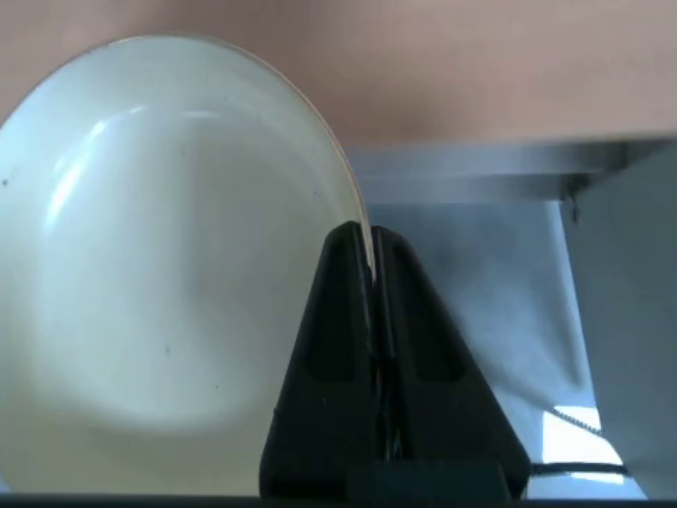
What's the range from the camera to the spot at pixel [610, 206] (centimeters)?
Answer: 49.0
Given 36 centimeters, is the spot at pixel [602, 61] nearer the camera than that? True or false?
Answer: true
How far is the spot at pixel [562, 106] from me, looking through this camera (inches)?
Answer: 6.6
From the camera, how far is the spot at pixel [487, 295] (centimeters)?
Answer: 90.3
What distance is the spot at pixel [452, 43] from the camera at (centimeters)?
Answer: 17.8
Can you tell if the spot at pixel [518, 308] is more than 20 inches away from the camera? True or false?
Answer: true
